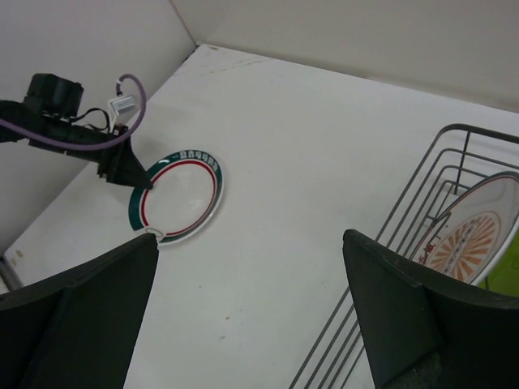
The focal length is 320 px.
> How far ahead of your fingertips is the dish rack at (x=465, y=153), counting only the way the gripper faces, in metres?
0.207 m
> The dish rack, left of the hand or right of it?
Right
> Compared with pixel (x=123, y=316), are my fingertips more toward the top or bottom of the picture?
Top
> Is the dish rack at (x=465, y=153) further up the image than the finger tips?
Yes
